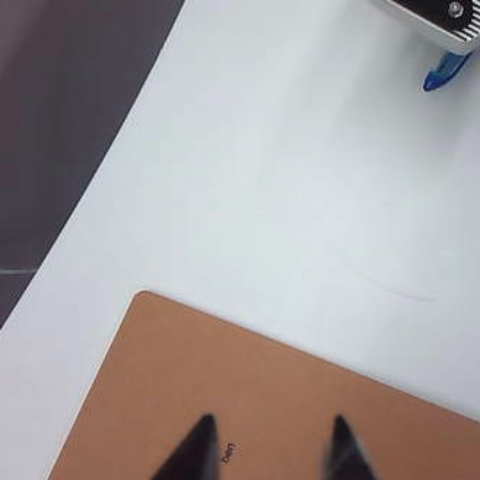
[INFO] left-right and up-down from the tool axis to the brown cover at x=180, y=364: left 8.6 cm; down 21.0 cm
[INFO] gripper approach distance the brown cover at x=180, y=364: 22.6 cm
